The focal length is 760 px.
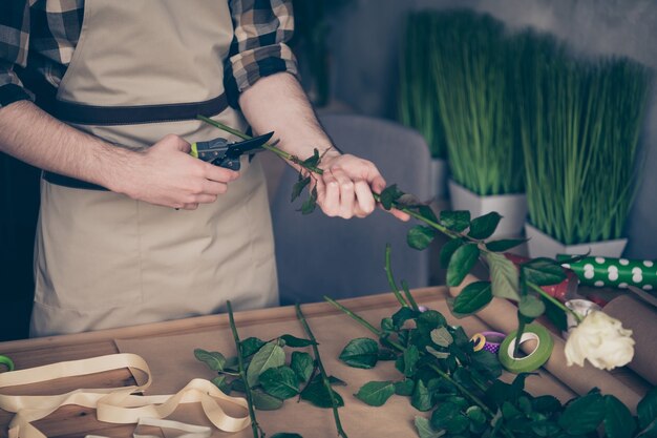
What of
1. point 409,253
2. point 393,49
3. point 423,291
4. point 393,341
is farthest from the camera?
point 393,49

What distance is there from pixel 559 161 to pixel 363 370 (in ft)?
3.13

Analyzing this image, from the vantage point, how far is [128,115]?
1.34 meters

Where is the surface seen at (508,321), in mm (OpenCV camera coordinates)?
(282, 161, 1199)

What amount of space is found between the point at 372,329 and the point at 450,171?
151cm

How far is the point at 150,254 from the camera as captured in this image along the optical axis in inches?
55.4

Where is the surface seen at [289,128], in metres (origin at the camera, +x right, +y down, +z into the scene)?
(-0.07, -0.17, 1.40)

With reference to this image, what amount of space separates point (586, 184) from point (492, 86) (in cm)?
51

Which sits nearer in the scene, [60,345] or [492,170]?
[60,345]

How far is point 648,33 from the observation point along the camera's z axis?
1.71m

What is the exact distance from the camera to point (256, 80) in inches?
57.2

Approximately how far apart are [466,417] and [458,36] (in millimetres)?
1639

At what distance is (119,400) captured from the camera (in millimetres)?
986

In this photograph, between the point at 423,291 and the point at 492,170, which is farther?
the point at 492,170

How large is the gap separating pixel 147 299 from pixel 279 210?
0.58 meters

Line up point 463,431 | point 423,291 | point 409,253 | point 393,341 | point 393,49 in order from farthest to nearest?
point 393,49 → point 409,253 → point 423,291 → point 393,341 → point 463,431

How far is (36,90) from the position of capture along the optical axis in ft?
4.49

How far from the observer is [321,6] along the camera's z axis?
3.72m

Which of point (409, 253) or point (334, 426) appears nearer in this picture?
point (334, 426)

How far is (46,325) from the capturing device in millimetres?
1423

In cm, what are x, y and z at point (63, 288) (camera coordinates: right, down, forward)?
(-49, 13, 140)

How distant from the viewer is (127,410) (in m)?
0.96

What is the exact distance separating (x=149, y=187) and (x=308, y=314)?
0.33 metres
